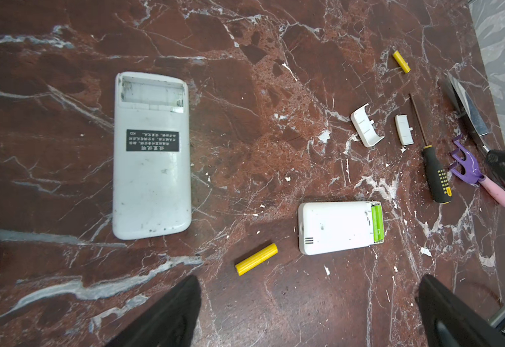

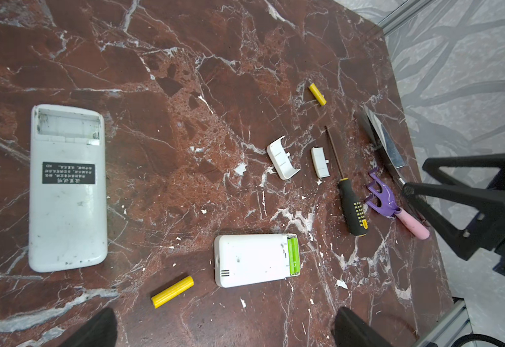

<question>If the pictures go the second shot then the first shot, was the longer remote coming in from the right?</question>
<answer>No.</answer>
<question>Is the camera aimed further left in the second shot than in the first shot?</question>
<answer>No.</answer>
